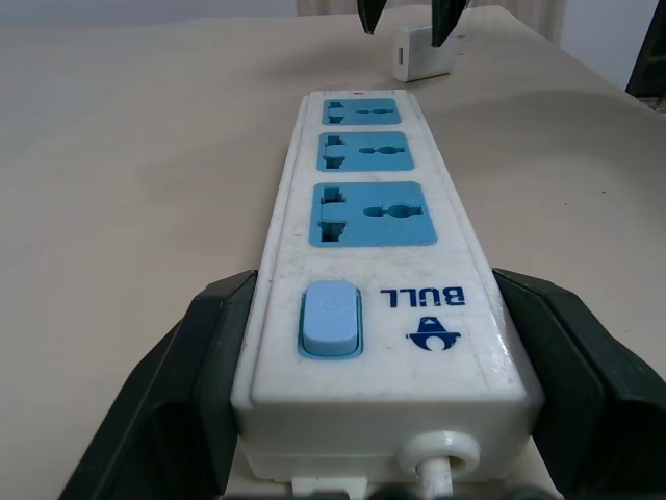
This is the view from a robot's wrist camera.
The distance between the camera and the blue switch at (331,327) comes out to 7.8 cm.
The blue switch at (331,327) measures 1.1 cm across.
